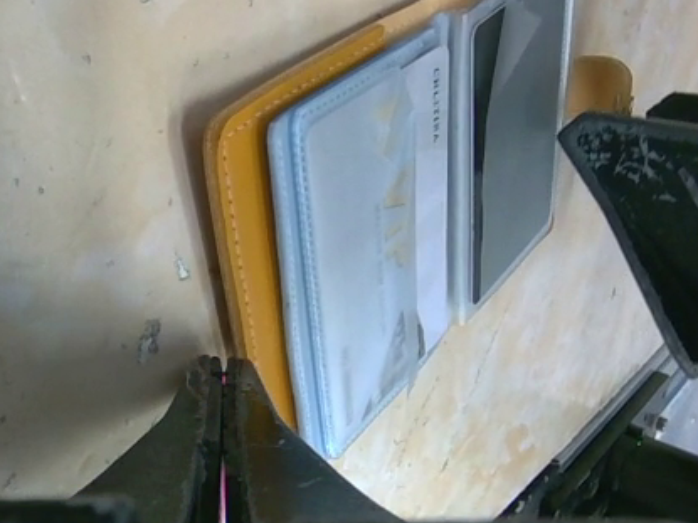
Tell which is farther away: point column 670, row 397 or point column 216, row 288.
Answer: point column 670, row 397
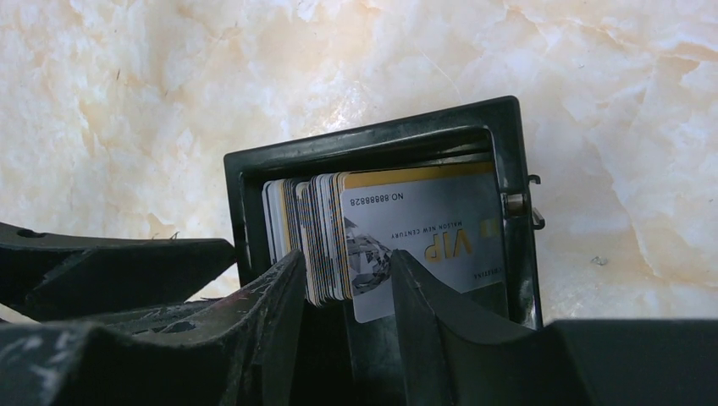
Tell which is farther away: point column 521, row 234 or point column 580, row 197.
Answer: point column 580, row 197
